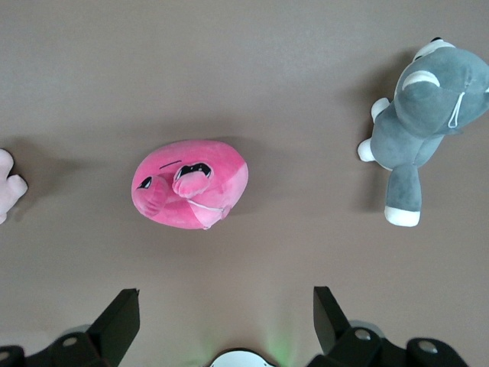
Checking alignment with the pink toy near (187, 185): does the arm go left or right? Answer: Left.
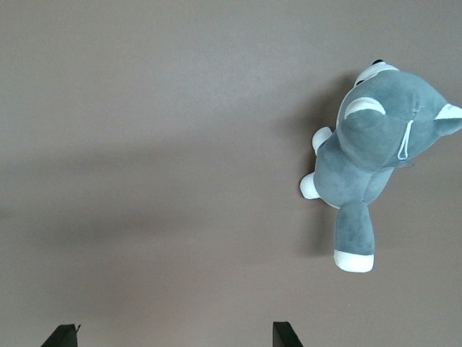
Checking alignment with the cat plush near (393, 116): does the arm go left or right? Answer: Right.
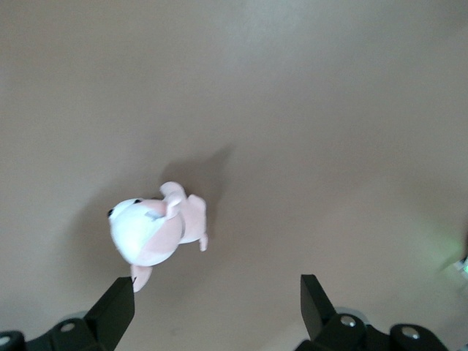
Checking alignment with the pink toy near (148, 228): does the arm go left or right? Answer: Left.
